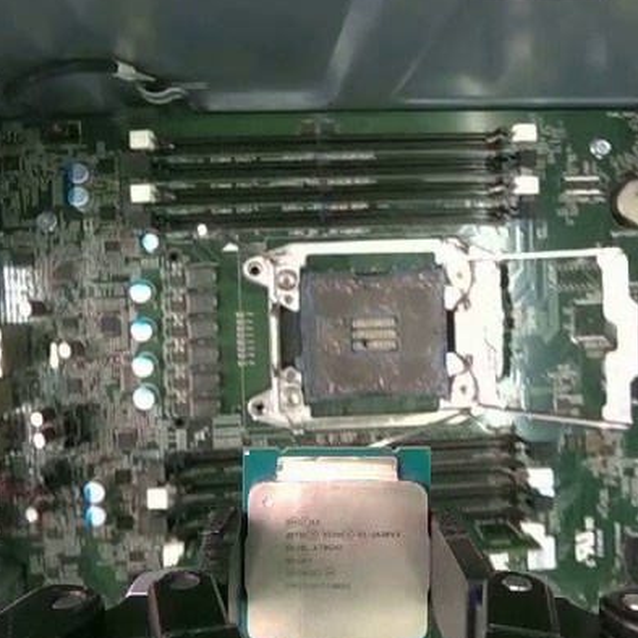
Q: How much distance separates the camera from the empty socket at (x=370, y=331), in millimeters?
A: 259
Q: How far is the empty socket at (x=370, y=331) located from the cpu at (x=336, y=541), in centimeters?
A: 11.9
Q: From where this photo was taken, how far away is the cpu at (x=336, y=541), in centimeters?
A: 14.9
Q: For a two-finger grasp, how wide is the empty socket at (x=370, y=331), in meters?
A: 0.059
